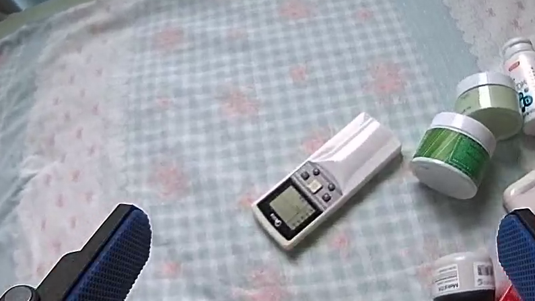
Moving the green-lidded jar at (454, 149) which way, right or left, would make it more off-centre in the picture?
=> Right.
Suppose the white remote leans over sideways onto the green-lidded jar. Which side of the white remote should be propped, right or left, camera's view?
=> Right.
